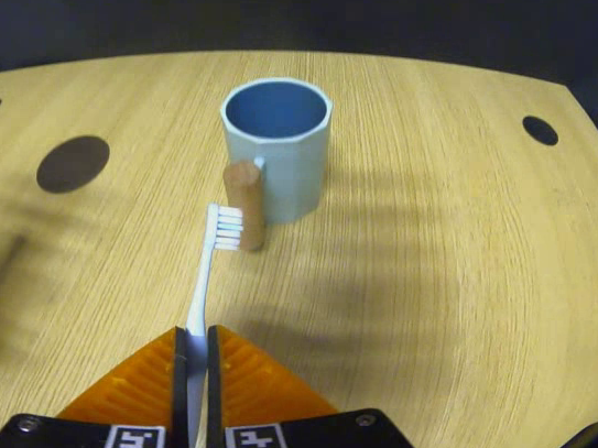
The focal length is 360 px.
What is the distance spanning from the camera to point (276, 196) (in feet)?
0.867

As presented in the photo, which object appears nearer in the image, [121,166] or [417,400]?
[417,400]

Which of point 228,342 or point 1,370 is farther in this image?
point 1,370

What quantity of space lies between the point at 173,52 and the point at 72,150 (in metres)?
0.247

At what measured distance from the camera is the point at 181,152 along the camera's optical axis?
0.355 m

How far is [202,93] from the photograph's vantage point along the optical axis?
41.6cm

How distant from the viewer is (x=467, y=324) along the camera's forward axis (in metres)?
0.256

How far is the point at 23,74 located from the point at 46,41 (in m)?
0.114

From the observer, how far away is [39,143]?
365mm

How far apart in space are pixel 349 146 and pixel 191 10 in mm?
310

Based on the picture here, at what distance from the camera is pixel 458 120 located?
0.392m

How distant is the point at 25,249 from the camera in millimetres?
275

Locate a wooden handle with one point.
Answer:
[243, 204]

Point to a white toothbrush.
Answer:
(200, 296)

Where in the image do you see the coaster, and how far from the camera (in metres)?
(73, 163), 0.347 metres

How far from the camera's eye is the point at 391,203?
1.058ft

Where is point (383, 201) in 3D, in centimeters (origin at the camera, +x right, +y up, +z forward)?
(8.0, 2.1, 32.3)

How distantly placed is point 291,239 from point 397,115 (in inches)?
8.82

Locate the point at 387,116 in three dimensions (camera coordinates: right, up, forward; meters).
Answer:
(0.111, 0.137, 0.393)

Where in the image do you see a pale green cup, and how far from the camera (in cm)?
[278, 146], 21.7 cm
